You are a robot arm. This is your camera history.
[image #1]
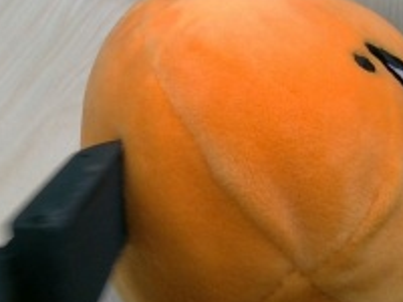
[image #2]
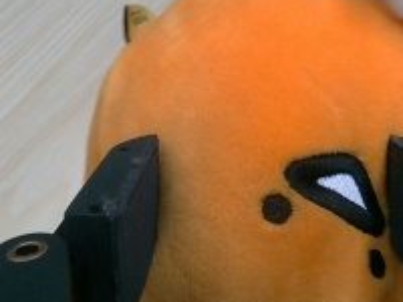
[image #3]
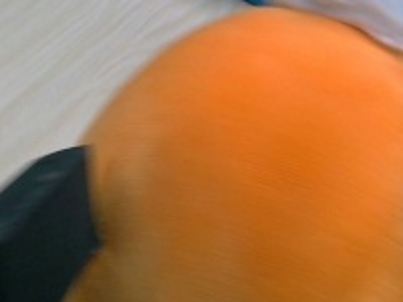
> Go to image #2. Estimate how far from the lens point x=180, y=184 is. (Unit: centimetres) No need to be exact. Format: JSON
{"answer_cm": 9}
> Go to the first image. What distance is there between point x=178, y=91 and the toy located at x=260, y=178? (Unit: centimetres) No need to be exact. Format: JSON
{"answer_cm": 2}
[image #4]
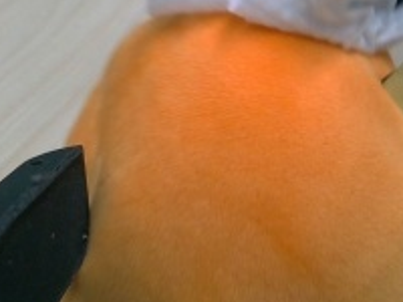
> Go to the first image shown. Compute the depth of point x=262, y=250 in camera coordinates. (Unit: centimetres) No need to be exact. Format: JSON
{"answer_cm": 8}
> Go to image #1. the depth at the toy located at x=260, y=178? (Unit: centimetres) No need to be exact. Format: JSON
{"answer_cm": 8}
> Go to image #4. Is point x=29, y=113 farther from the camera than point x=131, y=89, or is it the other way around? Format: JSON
{"answer": "point x=29, y=113"}
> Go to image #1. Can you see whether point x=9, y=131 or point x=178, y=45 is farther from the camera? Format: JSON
{"answer": "point x=9, y=131"}
